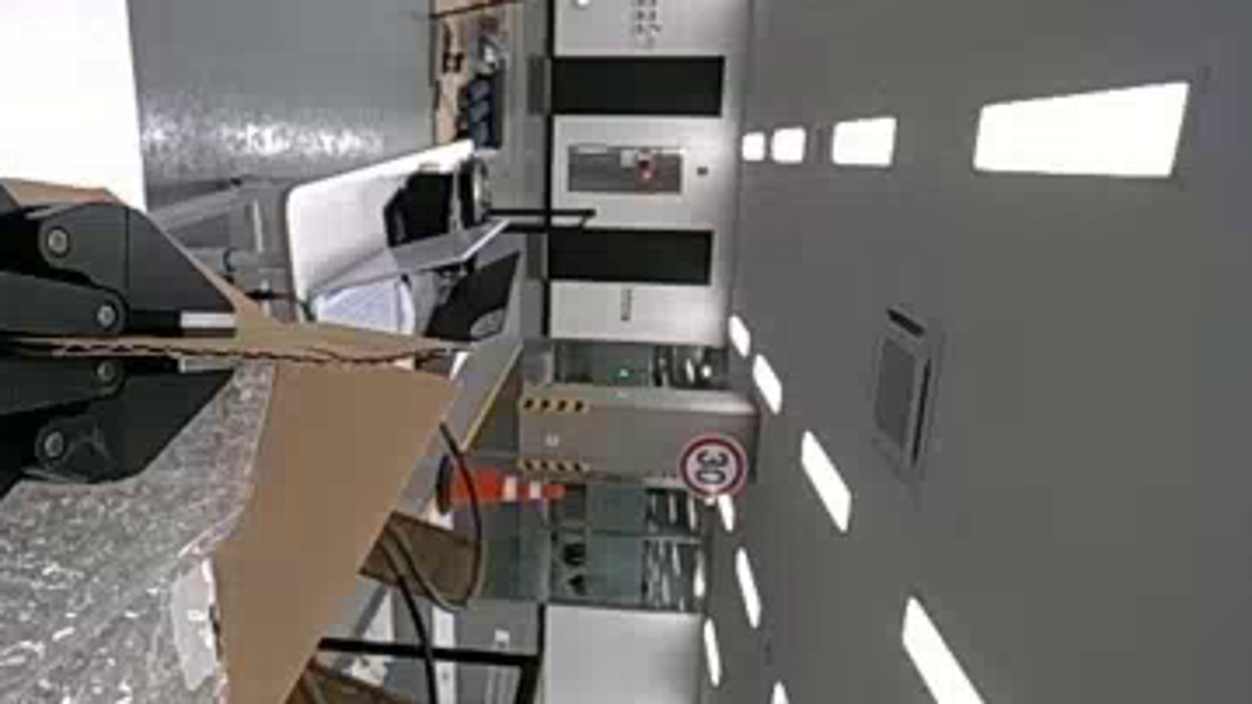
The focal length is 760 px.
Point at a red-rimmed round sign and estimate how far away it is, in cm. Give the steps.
Location: (713, 458)
Edges: (681, 467), (748, 467)
Span in pixels = 748 - 681 = 67 px
True span ≈ 45.5 cm
Depth = focal length · true span / span in pixels = 760 · 45.5 / 67 = 516.1 cm
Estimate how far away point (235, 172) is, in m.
2.387
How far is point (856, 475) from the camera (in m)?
4.838
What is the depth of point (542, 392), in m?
8.723
